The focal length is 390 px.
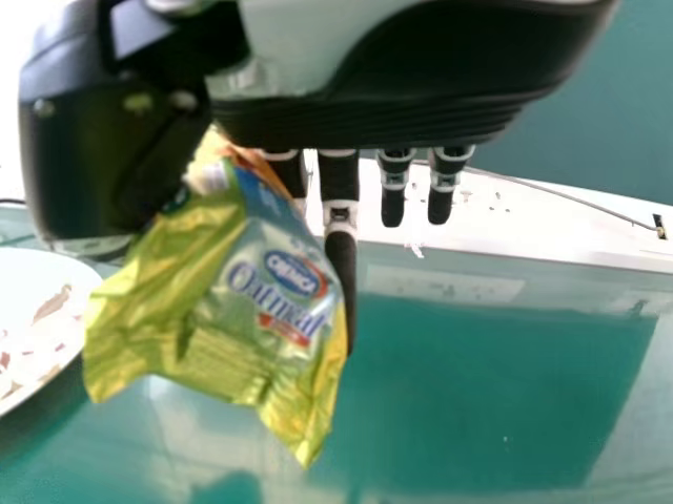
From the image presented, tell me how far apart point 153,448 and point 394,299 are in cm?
21.9

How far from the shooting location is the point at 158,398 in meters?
0.185

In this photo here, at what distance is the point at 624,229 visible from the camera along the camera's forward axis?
1.708 ft

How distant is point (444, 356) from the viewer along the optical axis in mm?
254

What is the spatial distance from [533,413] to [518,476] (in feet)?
0.162

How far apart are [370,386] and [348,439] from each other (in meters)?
0.043

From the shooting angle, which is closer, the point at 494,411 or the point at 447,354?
the point at 494,411

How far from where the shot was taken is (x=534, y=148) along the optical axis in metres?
0.540

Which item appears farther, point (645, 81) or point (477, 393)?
point (645, 81)

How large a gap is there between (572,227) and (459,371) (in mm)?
375

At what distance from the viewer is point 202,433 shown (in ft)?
0.559

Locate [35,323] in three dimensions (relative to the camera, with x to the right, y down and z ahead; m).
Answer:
(-0.214, 0.047, 0.208)

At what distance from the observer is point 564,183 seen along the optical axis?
558 mm

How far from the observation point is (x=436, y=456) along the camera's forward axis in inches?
6.90

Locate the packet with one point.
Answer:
(237,306)

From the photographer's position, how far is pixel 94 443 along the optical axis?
0.149m

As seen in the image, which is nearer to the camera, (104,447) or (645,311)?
(104,447)

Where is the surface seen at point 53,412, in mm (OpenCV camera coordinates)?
(-158, 83, 158)
